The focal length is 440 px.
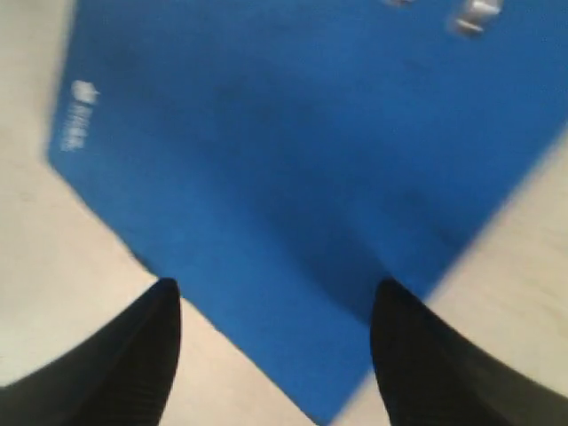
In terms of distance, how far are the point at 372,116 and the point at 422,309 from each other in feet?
0.18

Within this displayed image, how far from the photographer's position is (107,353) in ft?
0.26

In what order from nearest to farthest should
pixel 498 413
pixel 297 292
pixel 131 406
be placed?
pixel 498 413 < pixel 131 406 < pixel 297 292

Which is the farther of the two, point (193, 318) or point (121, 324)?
point (193, 318)

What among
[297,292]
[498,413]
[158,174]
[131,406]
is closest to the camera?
[498,413]

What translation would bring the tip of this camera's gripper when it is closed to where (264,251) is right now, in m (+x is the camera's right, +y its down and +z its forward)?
(-0.006, -0.012, 0.033)

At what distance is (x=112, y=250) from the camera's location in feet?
0.76

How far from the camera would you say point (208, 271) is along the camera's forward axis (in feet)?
0.55

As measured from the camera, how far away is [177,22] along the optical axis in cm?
15.7

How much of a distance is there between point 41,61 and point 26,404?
23.0 cm

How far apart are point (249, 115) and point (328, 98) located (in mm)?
29

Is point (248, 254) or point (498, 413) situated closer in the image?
point (498, 413)

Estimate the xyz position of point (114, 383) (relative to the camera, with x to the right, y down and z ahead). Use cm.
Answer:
(-2.9, 3.3, 7.7)

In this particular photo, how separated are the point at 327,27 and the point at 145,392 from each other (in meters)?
0.11

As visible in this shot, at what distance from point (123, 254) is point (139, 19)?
11.6cm

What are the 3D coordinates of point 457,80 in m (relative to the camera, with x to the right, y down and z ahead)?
(0.045, -0.029, 0.113)

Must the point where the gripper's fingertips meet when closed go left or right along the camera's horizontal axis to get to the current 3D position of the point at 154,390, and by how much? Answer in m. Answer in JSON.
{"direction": "left", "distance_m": 0.028}

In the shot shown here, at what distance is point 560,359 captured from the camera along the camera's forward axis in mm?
115

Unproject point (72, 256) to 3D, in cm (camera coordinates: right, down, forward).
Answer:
(-12.2, 3.5, 25.5)

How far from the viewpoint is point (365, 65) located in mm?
125

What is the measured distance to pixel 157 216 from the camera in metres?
0.18

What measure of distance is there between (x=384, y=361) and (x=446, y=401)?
37mm

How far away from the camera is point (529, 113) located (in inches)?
4.20

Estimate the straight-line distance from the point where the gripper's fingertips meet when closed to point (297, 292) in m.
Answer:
0.03

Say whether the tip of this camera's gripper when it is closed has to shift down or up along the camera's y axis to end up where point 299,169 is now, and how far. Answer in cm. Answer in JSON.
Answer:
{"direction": "up", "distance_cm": 4.0}

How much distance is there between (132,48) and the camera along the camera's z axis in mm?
172
